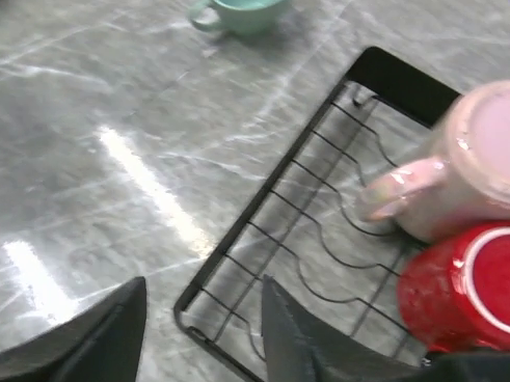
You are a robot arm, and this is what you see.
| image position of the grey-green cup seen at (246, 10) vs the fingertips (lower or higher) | higher |
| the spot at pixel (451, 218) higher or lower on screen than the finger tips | higher |
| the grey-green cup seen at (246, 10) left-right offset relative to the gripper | 3.0 centimetres to the right |
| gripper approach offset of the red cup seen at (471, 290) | 5.5 centimetres |
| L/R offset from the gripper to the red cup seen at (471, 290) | 16.2 centimetres to the right |
